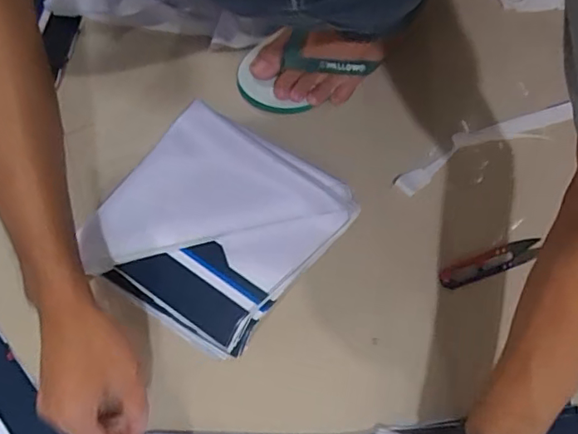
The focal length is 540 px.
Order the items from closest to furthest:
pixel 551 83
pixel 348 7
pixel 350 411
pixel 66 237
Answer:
pixel 348 7, pixel 66 237, pixel 350 411, pixel 551 83

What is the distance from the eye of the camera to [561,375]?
0.406 meters

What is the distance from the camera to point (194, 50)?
0.690 meters

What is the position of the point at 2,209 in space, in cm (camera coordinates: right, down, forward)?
(-21.6, -0.5, 40.9)

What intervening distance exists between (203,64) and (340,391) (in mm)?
426

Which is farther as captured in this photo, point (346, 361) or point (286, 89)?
point (286, 89)

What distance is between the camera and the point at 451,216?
602 millimetres

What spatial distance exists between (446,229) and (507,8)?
0.325m

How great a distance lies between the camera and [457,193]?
0.610 m

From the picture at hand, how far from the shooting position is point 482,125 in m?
0.640

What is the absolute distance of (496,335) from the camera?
1.834 feet

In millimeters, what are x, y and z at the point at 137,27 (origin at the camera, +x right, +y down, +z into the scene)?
(-194, -242, 695)

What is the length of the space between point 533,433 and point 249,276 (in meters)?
0.293

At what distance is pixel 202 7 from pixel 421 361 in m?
0.509

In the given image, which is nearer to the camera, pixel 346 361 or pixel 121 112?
pixel 346 361

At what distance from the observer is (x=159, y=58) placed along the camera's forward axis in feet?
2.234

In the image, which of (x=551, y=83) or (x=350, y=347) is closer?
(x=350, y=347)

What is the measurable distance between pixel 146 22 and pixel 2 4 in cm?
33.1

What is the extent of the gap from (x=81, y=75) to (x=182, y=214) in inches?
8.62

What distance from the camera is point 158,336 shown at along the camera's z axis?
559mm

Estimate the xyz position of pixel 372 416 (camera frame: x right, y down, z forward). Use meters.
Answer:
(0.081, 0.194, 0.527)

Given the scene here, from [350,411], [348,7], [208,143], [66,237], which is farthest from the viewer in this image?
[208,143]

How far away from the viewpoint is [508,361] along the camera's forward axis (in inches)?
16.71
